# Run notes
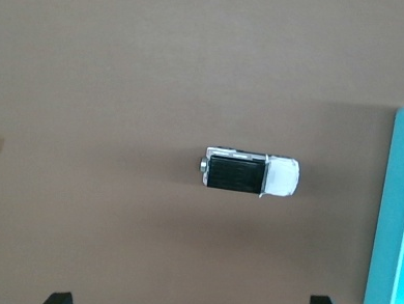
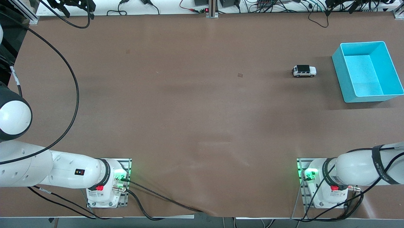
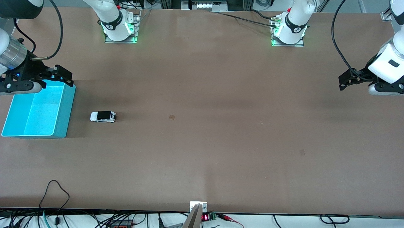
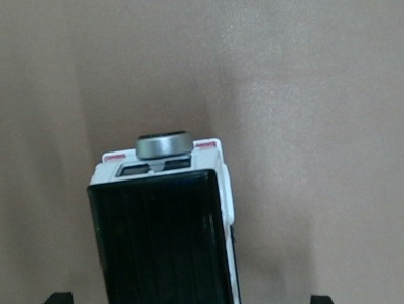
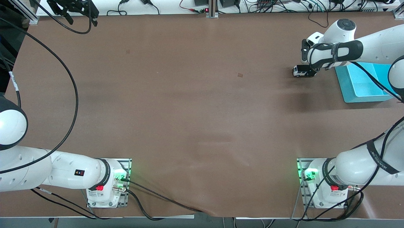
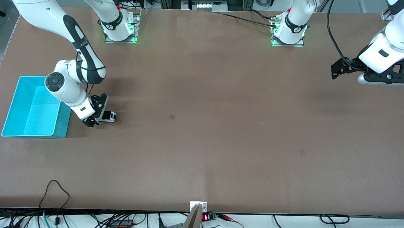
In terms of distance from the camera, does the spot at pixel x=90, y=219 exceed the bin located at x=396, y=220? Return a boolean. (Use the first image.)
True
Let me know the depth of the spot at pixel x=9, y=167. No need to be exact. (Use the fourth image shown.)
The camera sees the spot at pixel x=9, y=167 at a depth of 18 cm.
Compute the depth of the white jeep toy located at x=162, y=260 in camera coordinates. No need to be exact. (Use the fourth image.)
The white jeep toy located at x=162, y=260 sits 13 cm from the camera.
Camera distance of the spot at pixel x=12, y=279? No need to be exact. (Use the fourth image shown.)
The z-distance from the camera to the spot at pixel x=12, y=279 is 19 cm.
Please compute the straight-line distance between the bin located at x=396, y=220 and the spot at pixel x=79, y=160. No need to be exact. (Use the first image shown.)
A straight line from the bin located at x=396, y=220 to the spot at pixel x=79, y=160 would be 43 cm long.
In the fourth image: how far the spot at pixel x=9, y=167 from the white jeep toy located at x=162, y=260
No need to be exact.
The spot at pixel x=9, y=167 and the white jeep toy located at x=162, y=260 are 9 cm apart.
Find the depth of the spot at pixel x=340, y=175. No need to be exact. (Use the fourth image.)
The scene depth at the spot at pixel x=340, y=175 is 18 cm.
